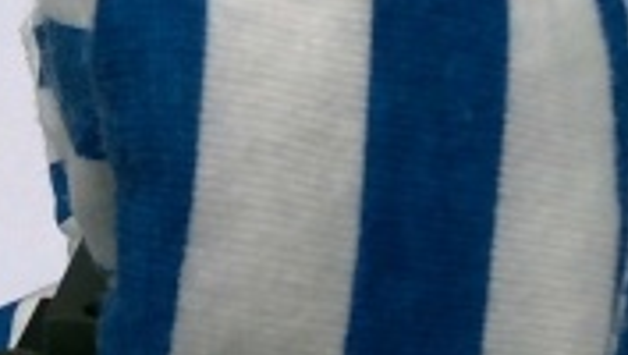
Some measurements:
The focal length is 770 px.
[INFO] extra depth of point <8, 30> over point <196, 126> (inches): 12.1
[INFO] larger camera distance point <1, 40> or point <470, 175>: point <1, 40>
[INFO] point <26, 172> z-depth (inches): 12.2
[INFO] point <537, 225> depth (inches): 2.2
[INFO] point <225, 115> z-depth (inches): 2.1
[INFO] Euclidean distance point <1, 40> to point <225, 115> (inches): 13.4
